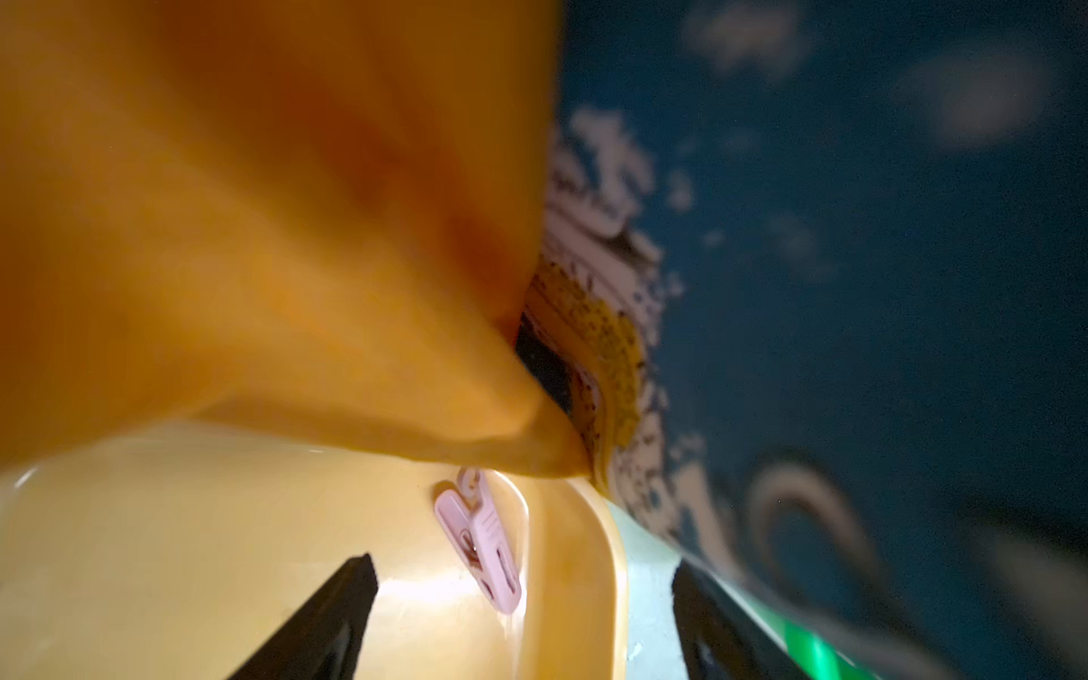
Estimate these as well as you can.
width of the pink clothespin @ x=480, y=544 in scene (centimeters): 2.3
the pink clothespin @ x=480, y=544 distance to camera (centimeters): 17.4
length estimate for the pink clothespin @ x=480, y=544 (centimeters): 6.4
